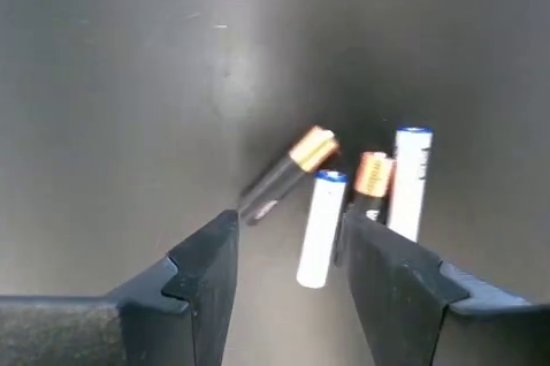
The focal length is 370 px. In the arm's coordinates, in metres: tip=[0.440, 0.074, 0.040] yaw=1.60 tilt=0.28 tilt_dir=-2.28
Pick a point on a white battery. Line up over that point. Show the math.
White battery: at (329, 189)
Spot straight below the gripper: (301, 205)
Gap right in the picture ≈ 0.010 m
Gap up in the picture ≈ 0.008 m
Picture right, in the arm's axes = (cos(yaw), sin(yaw)) = (cos(1.60), sin(1.60)) = (-0.029, 1.000)
Picture up, in the arm's axes = (-sin(yaw), cos(yaw)) = (-1.000, -0.029)
Move = gap right × picture right + gap up × picture up = 0.010 × (-0.029, 1.000) + 0.008 × (-1.000, -0.029) = (-0.008, 0.010) m
Goal = tip + move = (0.440, 0.074) + (-0.008, 0.010) = (0.432, 0.084) m
Length of the move = √((-0.008)² + 0.010²) = 0.013 m
Lined up already (within 0.02 m)? 0.013 < 0.02, so yes
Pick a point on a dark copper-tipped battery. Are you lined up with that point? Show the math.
Dark copper-tipped battery: at (314, 149)
Spot straight below the gripper: (301, 205)
Gap right in the picture ≈ 0.005 m
Gap up in the picture ≈ 0.022 m
Picture right, in the arm's axes = (cos(yaw), sin(yaw)) = (cos(1.60), sin(1.60)) = (-0.029, 1.000)
Picture up, in the arm's axes = (-sin(yaw), cos(yaw)) = (-1.000, -0.029)
Move = gap right × picture right + gap up × picture up = 0.005 × (-0.029, 1.000) + 0.022 × (-1.000, -0.029) = (-0.022, 0.004) m
Goal = tip + move = (0.440, 0.074) + (-0.022, 0.004) = (0.418, 0.078) m
Length of the move = √((-0.022)² + 0.004²) = 0.022 m
Lined up (within 0.02 m)? 0.022 ≥ 0.02, so no
